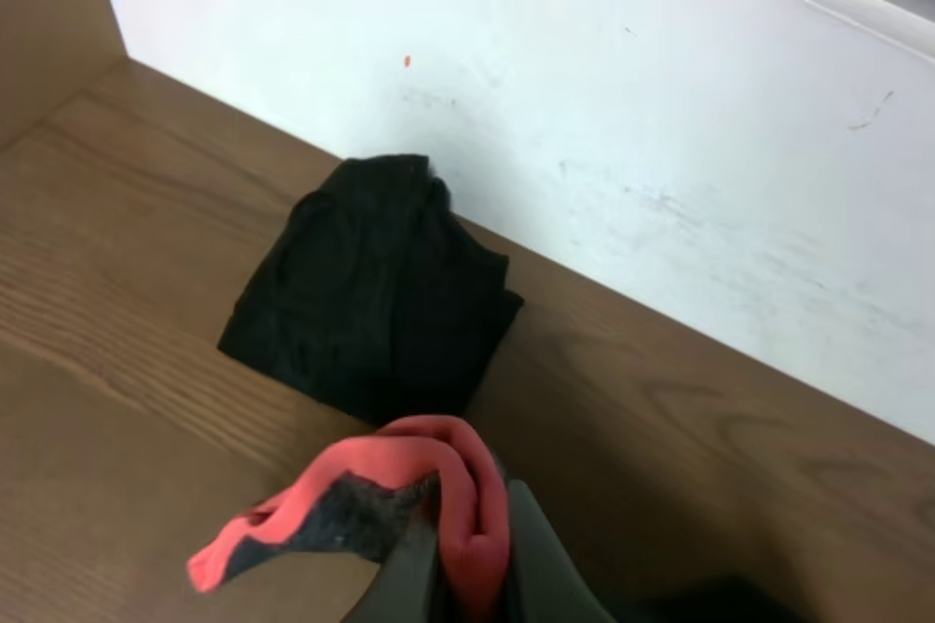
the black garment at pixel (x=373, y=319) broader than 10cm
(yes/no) yes
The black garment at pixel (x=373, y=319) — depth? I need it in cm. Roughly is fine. 49
